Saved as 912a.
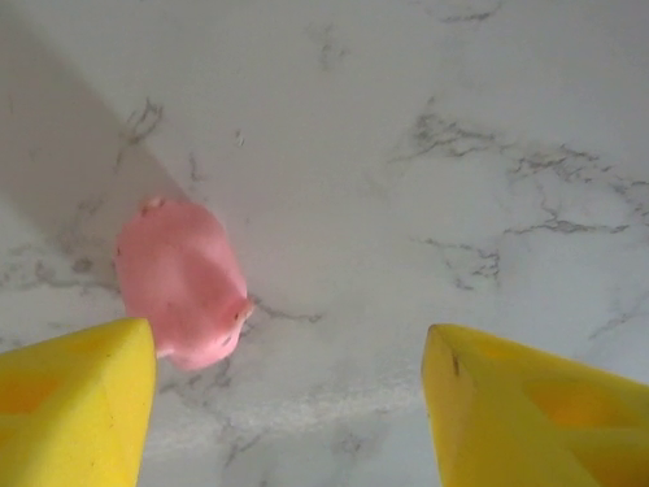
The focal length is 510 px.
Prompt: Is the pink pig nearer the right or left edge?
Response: left

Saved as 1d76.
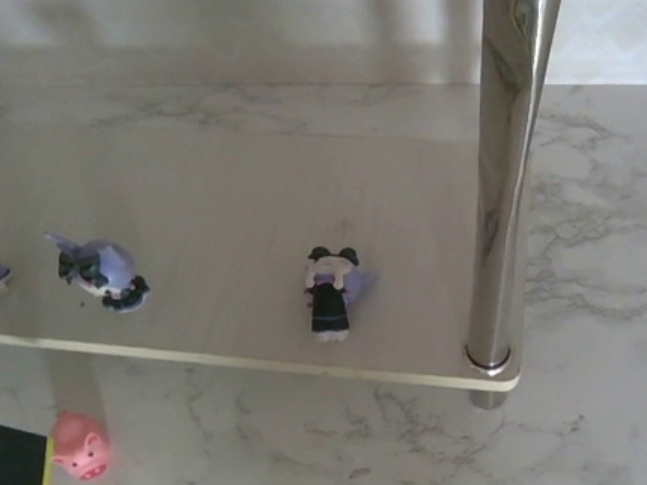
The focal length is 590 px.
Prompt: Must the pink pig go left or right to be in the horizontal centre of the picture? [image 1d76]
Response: right

